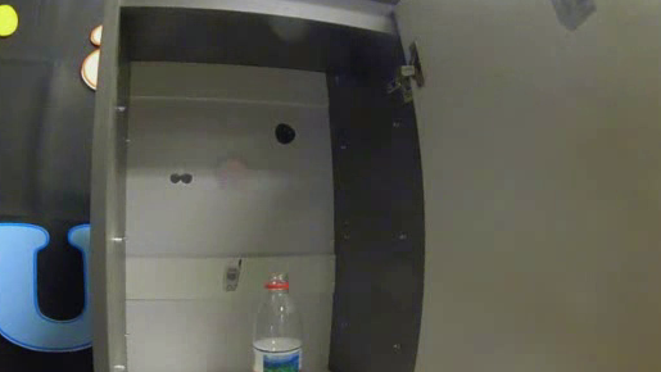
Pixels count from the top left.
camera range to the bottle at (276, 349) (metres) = 0.471
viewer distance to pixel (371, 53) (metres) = 0.613
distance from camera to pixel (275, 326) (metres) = 0.479
